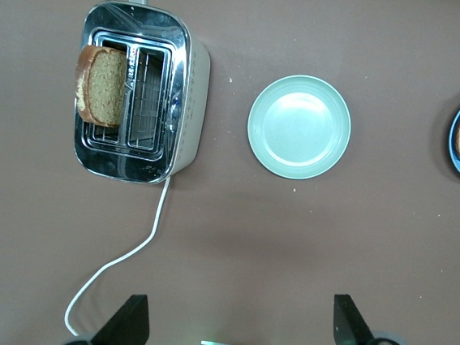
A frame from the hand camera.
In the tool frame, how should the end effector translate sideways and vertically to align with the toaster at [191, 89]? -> 9.7 cm to the left, then 17.4 cm up
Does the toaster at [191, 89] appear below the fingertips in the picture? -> no
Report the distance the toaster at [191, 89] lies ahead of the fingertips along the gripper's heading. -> 32.9 cm
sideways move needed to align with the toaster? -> 9.7 cm to the left
